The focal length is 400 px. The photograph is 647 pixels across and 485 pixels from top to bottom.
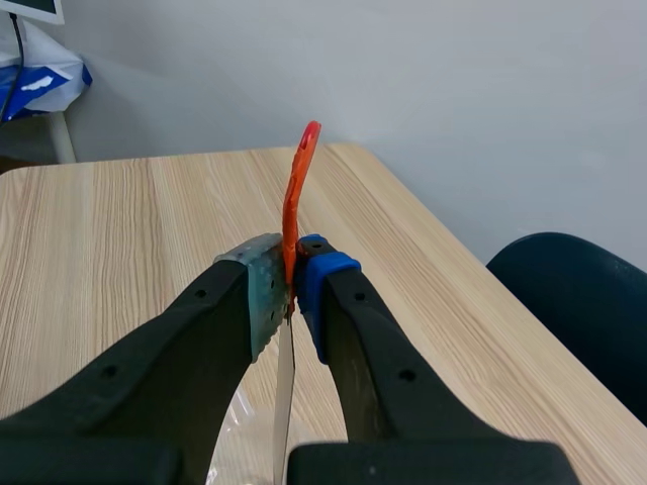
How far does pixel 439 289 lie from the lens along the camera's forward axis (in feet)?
1.63

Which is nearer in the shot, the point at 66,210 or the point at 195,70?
the point at 66,210

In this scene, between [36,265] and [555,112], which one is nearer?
[36,265]

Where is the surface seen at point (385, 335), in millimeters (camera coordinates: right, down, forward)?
(11, 18, 75)

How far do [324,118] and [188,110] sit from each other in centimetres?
28.0

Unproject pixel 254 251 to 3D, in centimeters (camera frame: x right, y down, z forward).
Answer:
(-2.1, 0.3, 11.1)

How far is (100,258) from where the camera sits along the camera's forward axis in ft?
1.51

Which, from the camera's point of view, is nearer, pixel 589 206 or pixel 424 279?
pixel 424 279

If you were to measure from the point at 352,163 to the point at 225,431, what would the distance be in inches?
19.93

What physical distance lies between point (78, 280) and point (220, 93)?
47.1 centimetres

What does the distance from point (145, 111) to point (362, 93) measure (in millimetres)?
454

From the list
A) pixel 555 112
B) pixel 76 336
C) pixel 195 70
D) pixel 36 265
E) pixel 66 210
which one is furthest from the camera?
pixel 195 70

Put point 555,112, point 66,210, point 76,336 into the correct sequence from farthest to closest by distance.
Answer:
point 555,112
point 66,210
point 76,336

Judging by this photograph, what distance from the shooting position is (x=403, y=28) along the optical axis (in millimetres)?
638

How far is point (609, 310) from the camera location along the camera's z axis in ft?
1.48

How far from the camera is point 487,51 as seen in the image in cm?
63.3

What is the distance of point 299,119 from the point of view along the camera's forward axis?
0.77 metres

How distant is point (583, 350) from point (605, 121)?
41.9 centimetres

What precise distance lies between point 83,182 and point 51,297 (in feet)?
0.74

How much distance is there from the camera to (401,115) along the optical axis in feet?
2.38

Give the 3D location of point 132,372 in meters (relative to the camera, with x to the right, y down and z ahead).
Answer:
(-0.031, 0.021, 0.062)

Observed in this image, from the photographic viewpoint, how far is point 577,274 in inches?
18.87

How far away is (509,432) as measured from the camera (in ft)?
1.18
